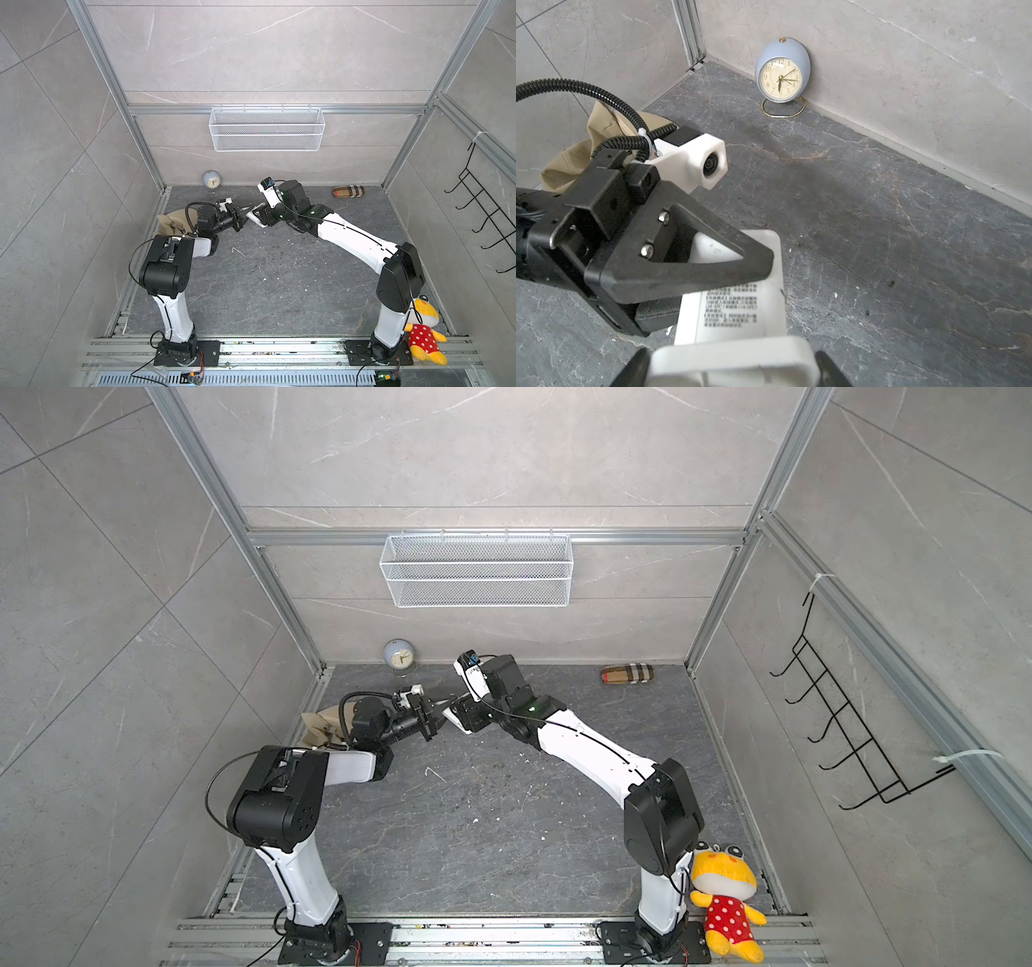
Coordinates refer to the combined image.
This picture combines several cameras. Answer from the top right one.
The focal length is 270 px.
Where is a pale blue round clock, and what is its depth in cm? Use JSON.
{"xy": [782, 75], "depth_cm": 43.2}
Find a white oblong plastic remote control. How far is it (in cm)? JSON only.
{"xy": [731, 313], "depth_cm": 13.1}
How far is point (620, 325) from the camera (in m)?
0.162
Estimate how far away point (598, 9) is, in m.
0.474
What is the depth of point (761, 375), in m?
0.081
